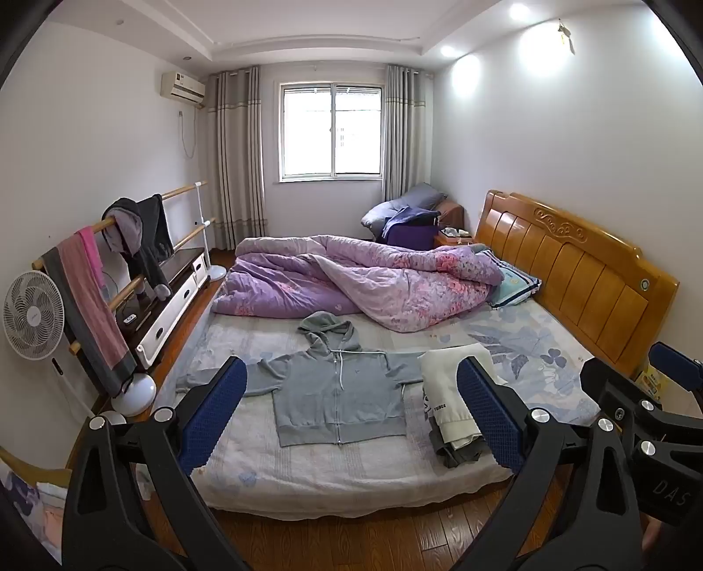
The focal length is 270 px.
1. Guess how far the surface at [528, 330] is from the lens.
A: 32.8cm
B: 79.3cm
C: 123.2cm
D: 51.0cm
C: 123.2cm
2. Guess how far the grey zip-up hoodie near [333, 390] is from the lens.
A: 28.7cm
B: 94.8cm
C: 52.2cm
B: 94.8cm
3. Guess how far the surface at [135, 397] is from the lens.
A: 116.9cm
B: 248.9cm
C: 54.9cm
A: 116.9cm
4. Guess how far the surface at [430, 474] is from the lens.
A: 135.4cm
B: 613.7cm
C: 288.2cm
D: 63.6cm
D: 63.6cm
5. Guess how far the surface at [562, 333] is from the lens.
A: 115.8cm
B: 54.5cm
A: 115.8cm
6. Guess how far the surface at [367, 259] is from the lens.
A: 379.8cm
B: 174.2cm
B: 174.2cm
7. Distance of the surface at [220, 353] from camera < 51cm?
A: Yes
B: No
B: No
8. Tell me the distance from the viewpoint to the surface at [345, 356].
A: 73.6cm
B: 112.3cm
B: 112.3cm
